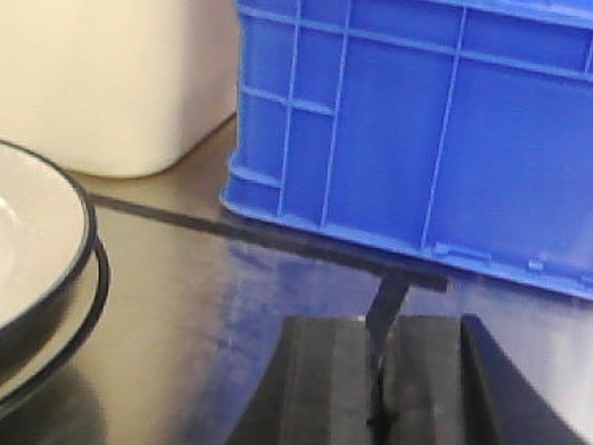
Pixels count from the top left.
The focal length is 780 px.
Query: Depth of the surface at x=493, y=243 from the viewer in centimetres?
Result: 47 cm
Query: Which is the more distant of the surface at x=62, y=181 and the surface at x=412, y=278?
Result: the surface at x=412, y=278
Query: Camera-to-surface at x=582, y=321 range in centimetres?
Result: 44 cm
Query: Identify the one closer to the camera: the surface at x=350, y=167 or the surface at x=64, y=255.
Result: the surface at x=64, y=255
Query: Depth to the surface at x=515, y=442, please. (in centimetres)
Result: 8 cm
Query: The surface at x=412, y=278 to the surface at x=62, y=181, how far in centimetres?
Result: 20 cm
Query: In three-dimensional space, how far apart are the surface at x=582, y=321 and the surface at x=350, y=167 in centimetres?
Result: 16 cm
